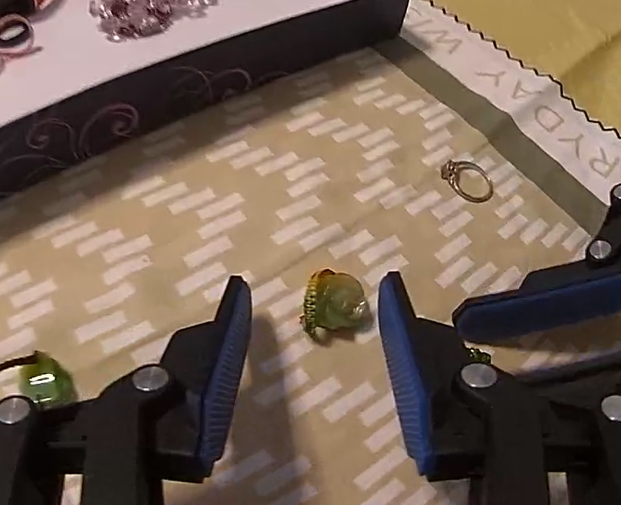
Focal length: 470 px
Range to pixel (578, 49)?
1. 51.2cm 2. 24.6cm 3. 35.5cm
2
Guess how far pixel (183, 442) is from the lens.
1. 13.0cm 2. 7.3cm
2
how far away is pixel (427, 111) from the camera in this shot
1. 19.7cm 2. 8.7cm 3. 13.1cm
1
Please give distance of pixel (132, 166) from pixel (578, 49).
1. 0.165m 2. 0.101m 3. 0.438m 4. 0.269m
4
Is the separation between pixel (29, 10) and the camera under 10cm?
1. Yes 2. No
2
